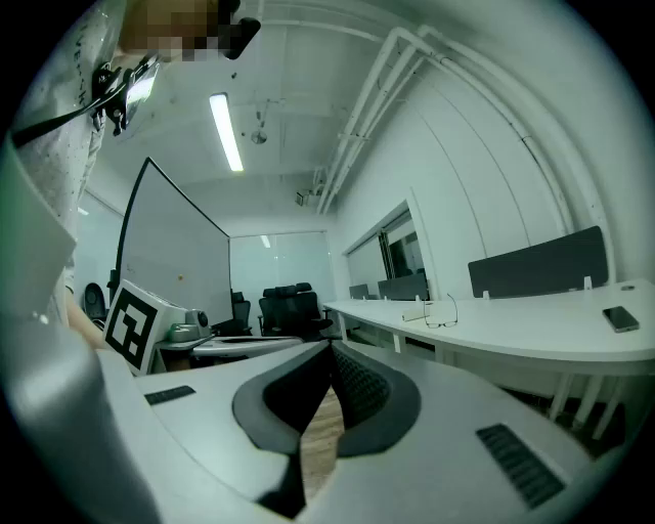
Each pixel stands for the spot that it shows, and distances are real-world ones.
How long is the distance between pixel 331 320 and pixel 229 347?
2699mm

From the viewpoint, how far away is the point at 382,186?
6.047ft

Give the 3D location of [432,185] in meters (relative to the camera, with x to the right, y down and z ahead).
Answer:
(0.901, -0.687, 1.138)

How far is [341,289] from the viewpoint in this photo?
3.390 meters

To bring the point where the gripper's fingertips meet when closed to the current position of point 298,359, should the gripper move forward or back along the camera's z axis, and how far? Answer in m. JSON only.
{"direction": "back", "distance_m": 0.029}

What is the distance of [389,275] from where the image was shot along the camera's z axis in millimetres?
2183

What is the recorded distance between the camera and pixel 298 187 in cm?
357.4

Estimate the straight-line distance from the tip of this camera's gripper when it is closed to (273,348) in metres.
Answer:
0.051

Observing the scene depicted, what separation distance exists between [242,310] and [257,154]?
2986 millimetres

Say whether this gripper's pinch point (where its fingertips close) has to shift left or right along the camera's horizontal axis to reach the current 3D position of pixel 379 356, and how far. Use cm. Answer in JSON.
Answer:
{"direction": "right", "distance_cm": 3.4}

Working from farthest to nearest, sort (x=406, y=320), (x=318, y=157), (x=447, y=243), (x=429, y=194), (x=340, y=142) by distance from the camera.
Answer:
(x=318, y=157) > (x=340, y=142) > (x=429, y=194) > (x=447, y=243) > (x=406, y=320)

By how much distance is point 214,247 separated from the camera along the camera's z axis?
1.208 metres

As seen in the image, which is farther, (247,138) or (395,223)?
(247,138)

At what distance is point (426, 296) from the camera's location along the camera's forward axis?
4.059 ft

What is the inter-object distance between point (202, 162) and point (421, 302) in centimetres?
435.1

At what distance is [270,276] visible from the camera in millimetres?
3049

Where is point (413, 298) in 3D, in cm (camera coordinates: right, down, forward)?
(82.2, 34.3, 139.5)

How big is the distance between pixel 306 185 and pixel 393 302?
3375 millimetres

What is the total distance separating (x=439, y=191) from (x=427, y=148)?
1.461 ft

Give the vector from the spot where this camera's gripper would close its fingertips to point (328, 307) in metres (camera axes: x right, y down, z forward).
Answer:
(-0.030, 0.708, 2.504)

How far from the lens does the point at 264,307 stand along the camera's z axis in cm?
243.3

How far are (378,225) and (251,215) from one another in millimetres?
2735

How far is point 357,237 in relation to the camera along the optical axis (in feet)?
8.810

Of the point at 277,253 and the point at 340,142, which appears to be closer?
the point at 340,142

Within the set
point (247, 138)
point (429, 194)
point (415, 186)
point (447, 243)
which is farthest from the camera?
point (247, 138)

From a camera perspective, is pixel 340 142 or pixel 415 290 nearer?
pixel 415 290

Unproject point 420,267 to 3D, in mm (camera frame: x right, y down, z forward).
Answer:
(1064, 49, 1684)
